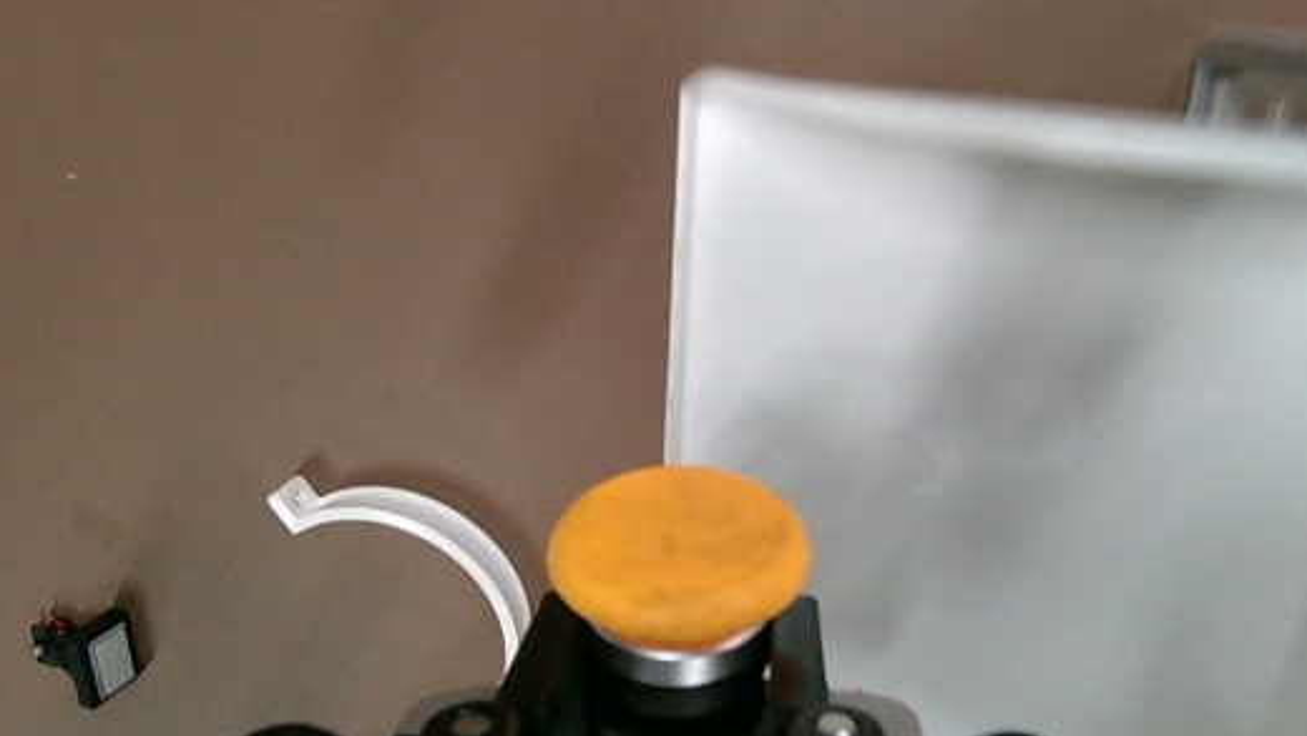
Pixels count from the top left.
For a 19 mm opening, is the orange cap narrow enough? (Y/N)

N.

